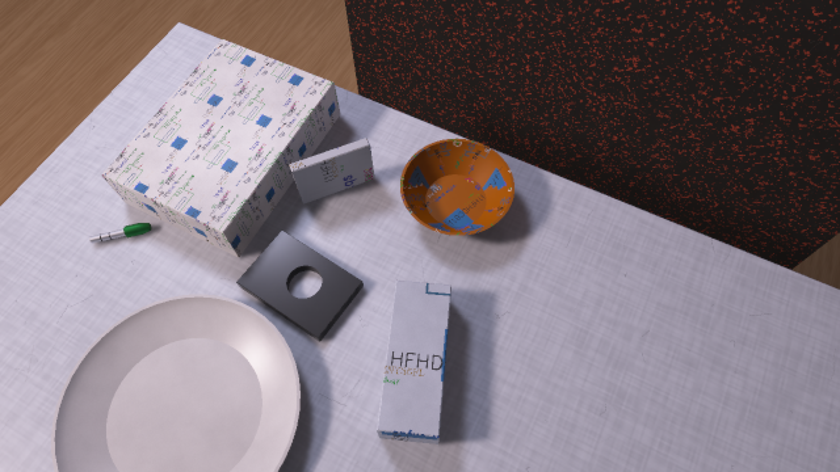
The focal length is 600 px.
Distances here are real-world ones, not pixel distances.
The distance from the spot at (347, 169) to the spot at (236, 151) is 9.3 centimeters.
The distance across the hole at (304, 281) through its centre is 2.9 centimeters.
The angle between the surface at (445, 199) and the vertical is 90°.
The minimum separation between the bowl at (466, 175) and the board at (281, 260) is 6.6 centimeters.
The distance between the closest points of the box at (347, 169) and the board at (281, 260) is 3.3 centimeters.
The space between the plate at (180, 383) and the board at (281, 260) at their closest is 1.4 centimeters.
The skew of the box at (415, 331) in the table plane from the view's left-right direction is 84°.
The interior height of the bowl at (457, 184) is 2.4 centimeters.
